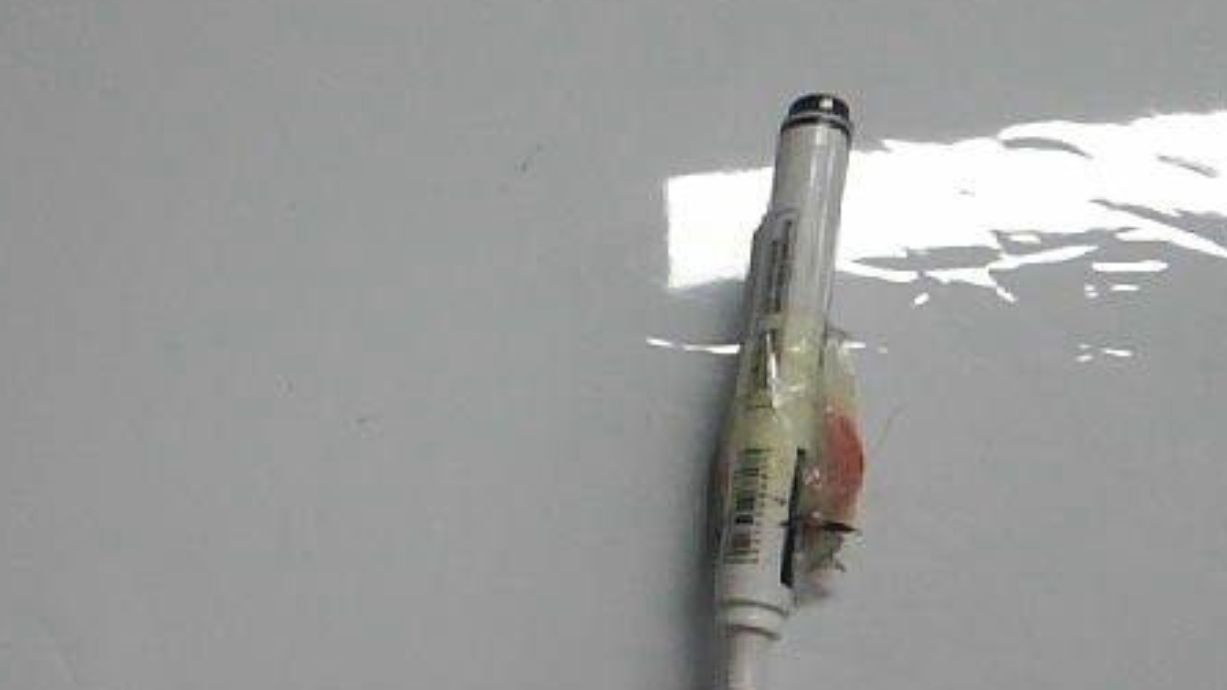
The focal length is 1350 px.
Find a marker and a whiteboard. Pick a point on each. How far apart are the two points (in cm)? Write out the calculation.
Marker: pixel (770, 450), depth: about 25.9 cm
Whiteboard: pixel (173, 362), depth: about 29.8 cm
Difference in the image plane: about 12.6 cm
Depth difference = 29.8 - 25.9 = 3.9 cm
Total distance = sqrt(difference in the image plane^2 + depth difference^2) = sqrt(12.6^2 + 3.9^2) = 13.2 cm
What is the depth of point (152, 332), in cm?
30.1
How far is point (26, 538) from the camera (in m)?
0.29
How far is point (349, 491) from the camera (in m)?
0.29
